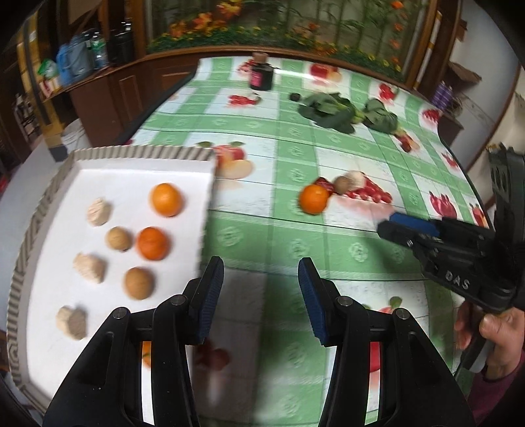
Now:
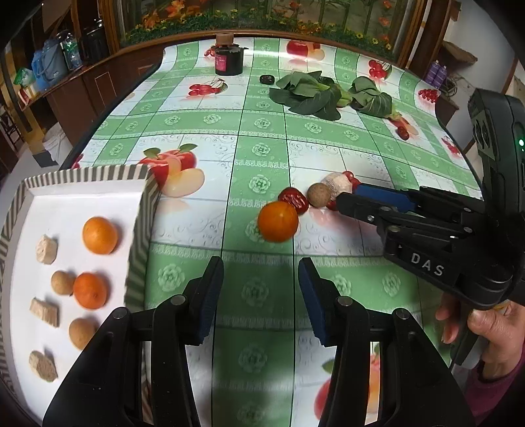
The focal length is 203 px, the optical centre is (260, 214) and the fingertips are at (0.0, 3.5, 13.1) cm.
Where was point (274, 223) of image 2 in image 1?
[312, 198]
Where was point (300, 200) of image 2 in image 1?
[329, 186]
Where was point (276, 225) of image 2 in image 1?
[314, 199]
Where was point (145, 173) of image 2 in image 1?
[213, 156]
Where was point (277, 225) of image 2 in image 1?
[315, 199]
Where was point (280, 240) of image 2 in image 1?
[315, 213]
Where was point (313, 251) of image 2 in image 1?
[338, 224]
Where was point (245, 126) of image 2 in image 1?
[281, 133]
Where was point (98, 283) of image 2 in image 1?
[162, 237]
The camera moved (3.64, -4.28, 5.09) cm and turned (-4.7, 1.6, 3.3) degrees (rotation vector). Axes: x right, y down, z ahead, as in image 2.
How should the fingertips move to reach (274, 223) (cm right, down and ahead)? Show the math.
Same point in image 1: (312, 198)
Lens distortion: small
With the camera's turn undone = (312, 198) rotated by (4.7, -1.6, -3.3) degrees = (305, 178)
Parallax in y = 178 − 223 = -45 px
Pixels from centre = 178 − 214 = -36 px
Depth = (focal length × move down − pixels from centre × move ahead) / parallax = (203 × (-4.28) − (-36) × 5.09) / (-45) = (-868.84 − (-183.24)) / (-45) = -685.6 / (-45) = 15.2 cm
Right of the camera = (x − centre x) × depth / focal length = (274 − 260) × 15.2 / 203 = 1.0 cm
Down from the camera = (y − centre y) × depth / focal length = (223 − 214) × 15.2 / 203 = 0.7 cm
Offset = (right, down, depth) − fingertips = (1.0, 0.7, 15.2) − (0.0, 3.5, 13.1) = (1.0, -2.8, 2.1) cm
Between the fingers? no
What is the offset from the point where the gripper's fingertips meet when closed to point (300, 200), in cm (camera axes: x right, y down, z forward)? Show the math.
Same point in image 1: (329, 186)
Lens distortion: small
With the camera's turn undone = (329, 186) rotated by (4.7, -1.6, -3.3) degrees = (322, 165)
Parallax in y = 165 − 200 = -35 px
Pixels from centre = 165 − 214 = -49 px
Depth = (focal length × move down − pixels from centre × move ahead) / parallax = (203 × (-4.28) − (-49) × 5.09) / (-35) = (-868.84 − (-249.41)) / (-35) = -619.43 / (-35) = 17.7 cm
Right of the camera = (x − centre x) × depth / focal length = (300 − 260) × 17.7 / 203 = 3.5 cm
Down from the camera = (y − centre y) × depth / focal length = (200 − 214) × 17.7 / 203 = -1.2 cm
Offset = (right, down, depth) − fingertips = (3.5, -1.2, 17.7) − (0.0, 3.5, 13.1) = (3.5, -4.7, 4.6) cm
Between the fingers? no
